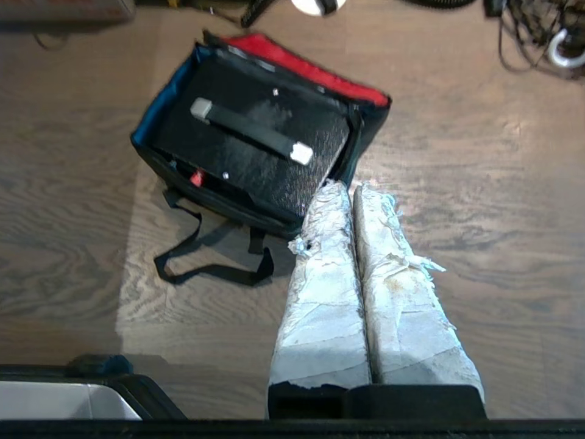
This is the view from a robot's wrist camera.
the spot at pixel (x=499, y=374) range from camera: 22.4 in
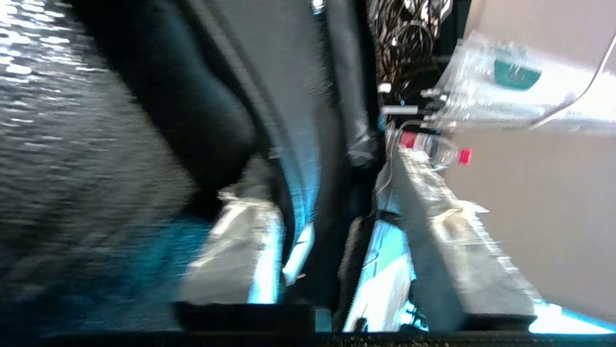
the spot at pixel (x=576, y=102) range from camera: 20.0 in
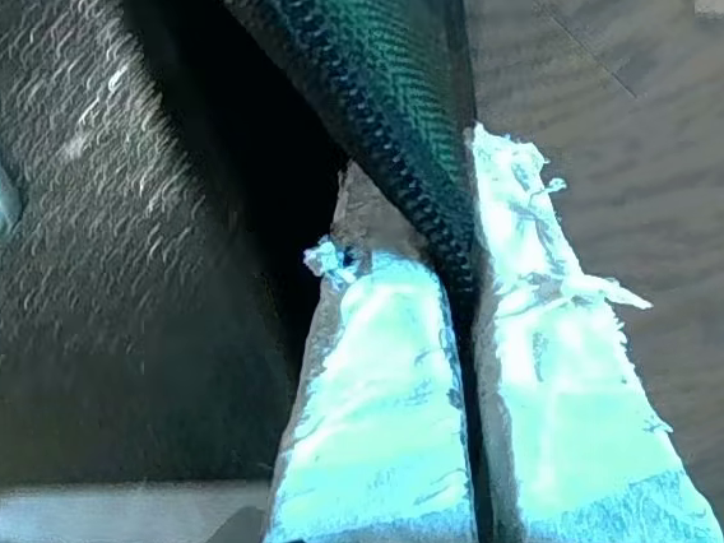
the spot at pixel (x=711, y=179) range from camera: 9.1 in
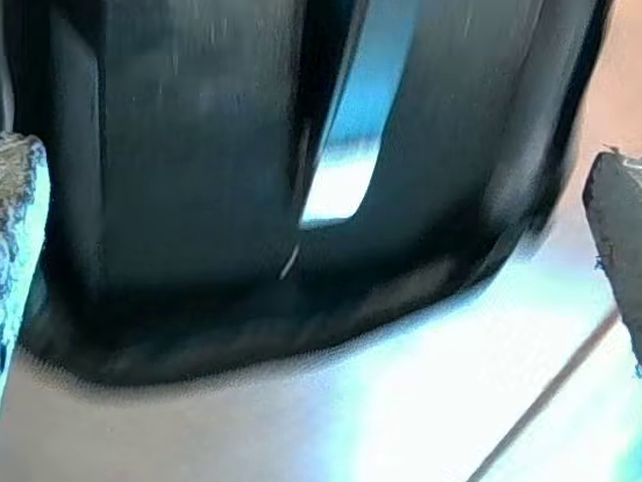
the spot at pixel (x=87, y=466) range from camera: 17.6 in
